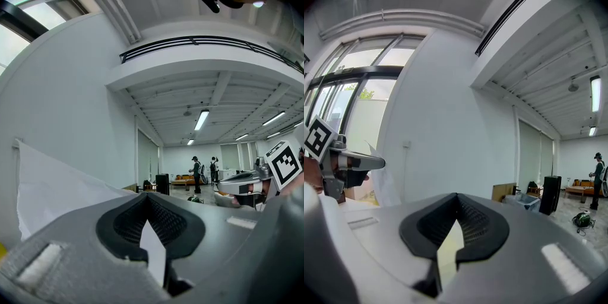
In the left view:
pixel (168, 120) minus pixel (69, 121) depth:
7 ft.
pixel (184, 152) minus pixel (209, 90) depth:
11 ft.
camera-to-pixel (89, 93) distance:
3 ft.
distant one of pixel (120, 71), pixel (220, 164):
Pixel (220, 164).
